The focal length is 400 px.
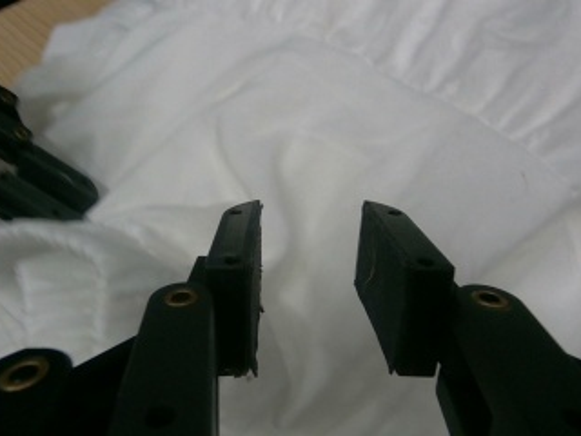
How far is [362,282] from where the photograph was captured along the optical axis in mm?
100

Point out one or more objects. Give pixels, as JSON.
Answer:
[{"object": "bunched cloth", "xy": [24, 273]}]

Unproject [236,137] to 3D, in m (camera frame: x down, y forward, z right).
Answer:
(-0.052, 0.251, -0.035)

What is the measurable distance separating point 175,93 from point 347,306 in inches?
7.78

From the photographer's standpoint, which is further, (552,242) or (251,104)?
(251,104)

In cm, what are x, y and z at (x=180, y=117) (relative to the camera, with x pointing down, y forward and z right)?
(-7.0, 27.0, -7.6)

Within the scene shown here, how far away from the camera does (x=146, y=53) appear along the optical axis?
317mm

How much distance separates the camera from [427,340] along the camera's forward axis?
7.7cm

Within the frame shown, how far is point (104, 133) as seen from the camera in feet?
0.879

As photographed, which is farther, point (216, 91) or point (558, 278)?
point (216, 91)

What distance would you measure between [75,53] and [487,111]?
0.325 metres

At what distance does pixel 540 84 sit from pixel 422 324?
0.242 meters

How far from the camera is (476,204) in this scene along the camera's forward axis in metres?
0.208

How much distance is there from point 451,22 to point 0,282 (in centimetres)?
33.8

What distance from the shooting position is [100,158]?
0.843 ft

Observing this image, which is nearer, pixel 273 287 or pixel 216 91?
pixel 273 287

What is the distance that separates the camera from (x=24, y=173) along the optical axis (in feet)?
0.610

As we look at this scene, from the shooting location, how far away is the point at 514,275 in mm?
182
